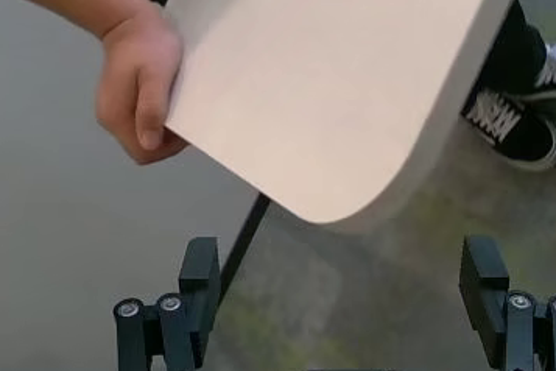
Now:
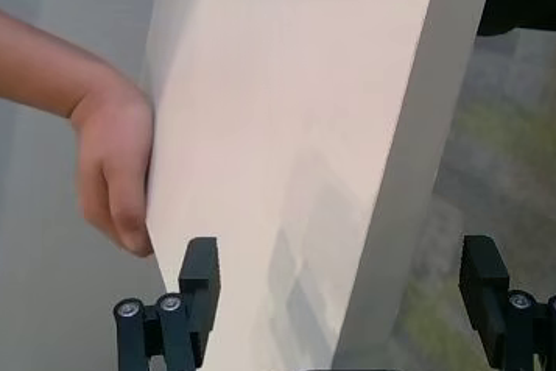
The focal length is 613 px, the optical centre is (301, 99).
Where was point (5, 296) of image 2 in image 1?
out of view
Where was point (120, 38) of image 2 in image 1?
[52, 47]
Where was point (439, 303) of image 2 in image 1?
[307, 361]
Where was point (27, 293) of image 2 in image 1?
out of view
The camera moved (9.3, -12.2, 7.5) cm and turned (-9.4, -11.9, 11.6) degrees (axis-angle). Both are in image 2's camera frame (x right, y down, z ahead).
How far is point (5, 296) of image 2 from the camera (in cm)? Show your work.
Match in image 1: out of view, so can't triangulate
Depth by eye ≈ 136.4 cm
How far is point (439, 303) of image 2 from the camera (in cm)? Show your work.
Match in image 1: (307, 361)
Lens distortion: small
With the camera's turn undone = (307, 361) rotated by (9.4, 11.9, -11.6) degrees = (474, 236)
Shift in y = 236 - 303 = -67 px
Pixels from centre = 236 - 99 = 137 px
Depth = (focal length × move down - pixels from centre × move ahead) / shift = (613 × (-12.2) - 137 × 7.5) / (-67) = (-7478.6 - 1027.5) / (-67) = -8506.1 / (-67) = 127.0 cm
